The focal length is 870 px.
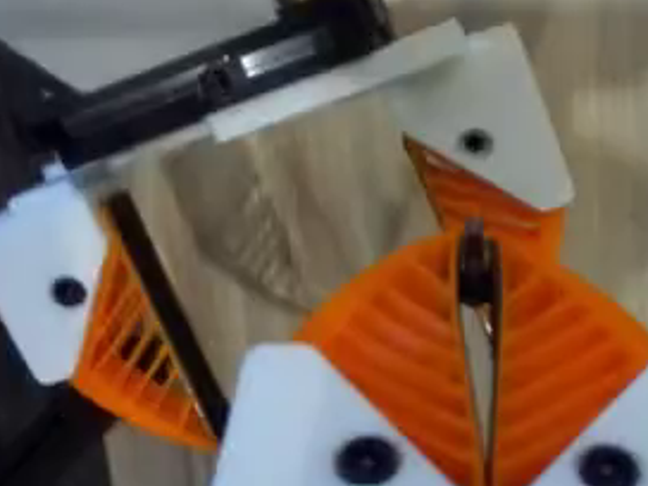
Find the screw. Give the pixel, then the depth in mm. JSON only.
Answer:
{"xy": [475, 256], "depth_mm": 190}

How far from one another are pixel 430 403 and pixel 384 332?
0.061ft

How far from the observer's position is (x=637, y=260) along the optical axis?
417 mm

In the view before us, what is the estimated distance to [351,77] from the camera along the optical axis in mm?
232

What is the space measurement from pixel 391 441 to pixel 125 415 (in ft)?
0.55

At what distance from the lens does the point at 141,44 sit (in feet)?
0.74

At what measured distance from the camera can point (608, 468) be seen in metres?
0.14

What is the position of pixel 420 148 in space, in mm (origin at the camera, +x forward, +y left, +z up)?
(255, -28, 28)

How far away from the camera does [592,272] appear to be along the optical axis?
1.389 feet

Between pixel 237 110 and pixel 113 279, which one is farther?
pixel 113 279

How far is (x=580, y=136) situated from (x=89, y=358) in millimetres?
245

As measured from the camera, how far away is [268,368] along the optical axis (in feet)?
0.54

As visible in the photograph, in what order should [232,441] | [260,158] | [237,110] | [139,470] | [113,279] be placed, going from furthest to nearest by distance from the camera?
[139,470] → [260,158] → [113,279] → [237,110] → [232,441]

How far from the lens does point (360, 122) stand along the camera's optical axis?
42.5 centimetres

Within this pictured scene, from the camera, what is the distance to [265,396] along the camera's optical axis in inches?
6.21

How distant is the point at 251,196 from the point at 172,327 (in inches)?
6.49

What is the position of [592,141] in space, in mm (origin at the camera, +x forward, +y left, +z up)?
(407, -129, 49)

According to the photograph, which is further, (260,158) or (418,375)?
(260,158)
